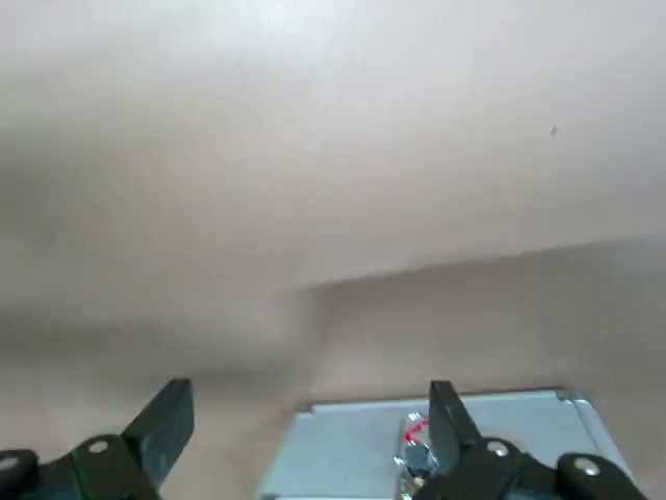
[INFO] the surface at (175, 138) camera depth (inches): 13.1
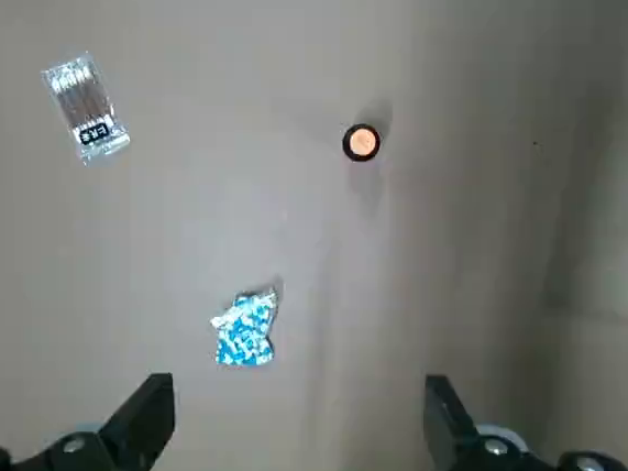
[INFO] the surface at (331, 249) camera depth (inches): 23.7
